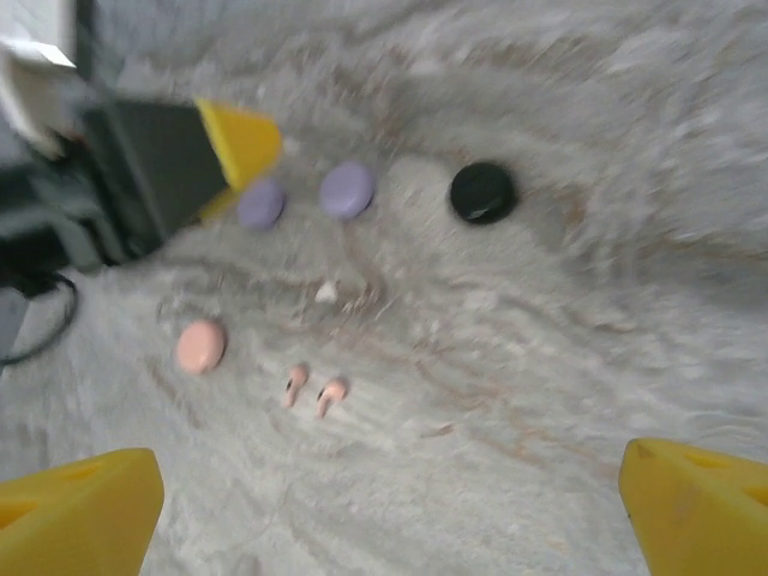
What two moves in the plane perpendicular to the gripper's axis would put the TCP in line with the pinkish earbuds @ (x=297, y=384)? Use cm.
left 6.9 and down 15.0

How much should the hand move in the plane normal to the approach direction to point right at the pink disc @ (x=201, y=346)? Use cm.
left 16.5 and down 15.3

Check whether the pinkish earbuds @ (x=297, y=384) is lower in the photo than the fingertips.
no

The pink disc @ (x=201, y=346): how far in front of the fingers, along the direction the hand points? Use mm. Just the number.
287

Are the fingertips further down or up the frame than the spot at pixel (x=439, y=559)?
up

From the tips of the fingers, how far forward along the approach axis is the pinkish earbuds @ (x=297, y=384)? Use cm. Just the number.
22.8

